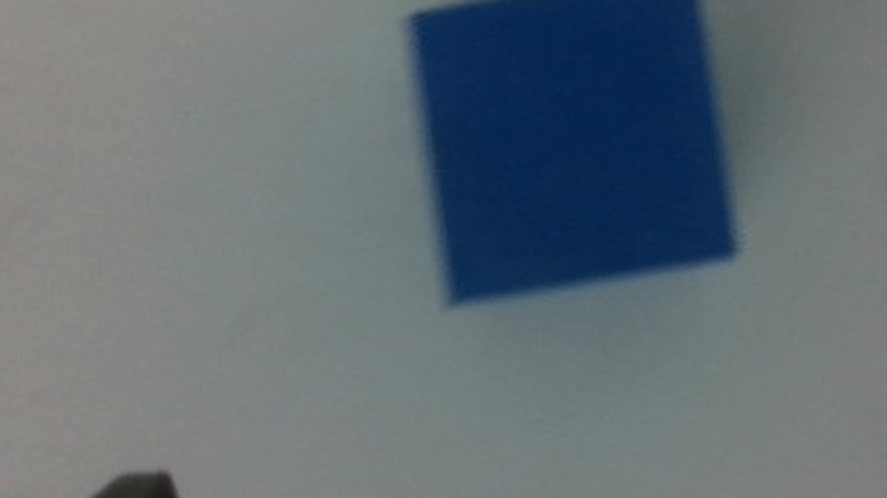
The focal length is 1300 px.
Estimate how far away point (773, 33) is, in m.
0.256
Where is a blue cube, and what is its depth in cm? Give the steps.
Position in the image: (563, 70)
Endpoints: (432, 156), (711, 114)
Span in the image = √((711 - 432)² + (156 - 114)²) = 282 px
Real span ≈ 4.4 cm
Distance = focal length · real span / span in the image = 1300 · 4.4 / 282 = 20.3 cm
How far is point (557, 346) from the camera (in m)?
0.256
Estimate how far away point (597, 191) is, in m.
0.202
